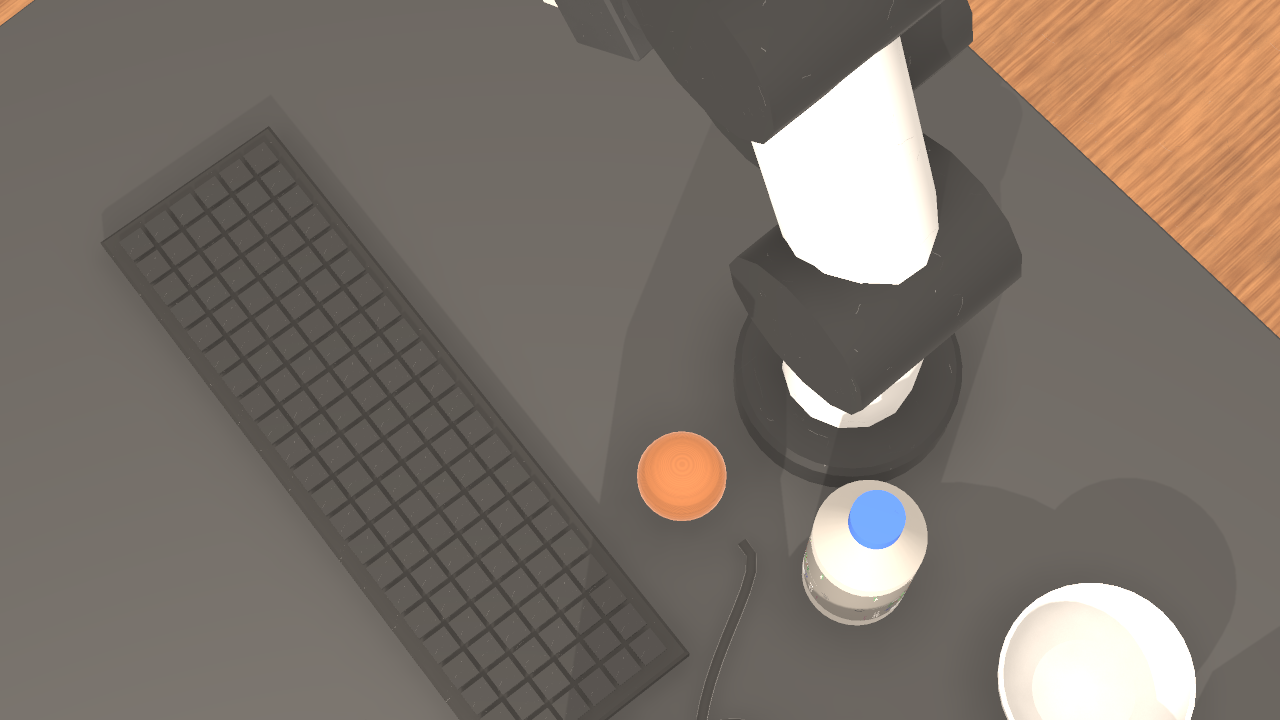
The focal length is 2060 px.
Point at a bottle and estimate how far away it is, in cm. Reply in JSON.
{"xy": [863, 551], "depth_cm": 112.4}
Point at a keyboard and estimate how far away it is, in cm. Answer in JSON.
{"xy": [391, 447], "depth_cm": 125.6}
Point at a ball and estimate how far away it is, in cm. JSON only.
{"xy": [681, 476], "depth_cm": 120.8}
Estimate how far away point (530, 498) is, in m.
1.242
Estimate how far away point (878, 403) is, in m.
1.192
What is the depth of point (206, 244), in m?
1.297
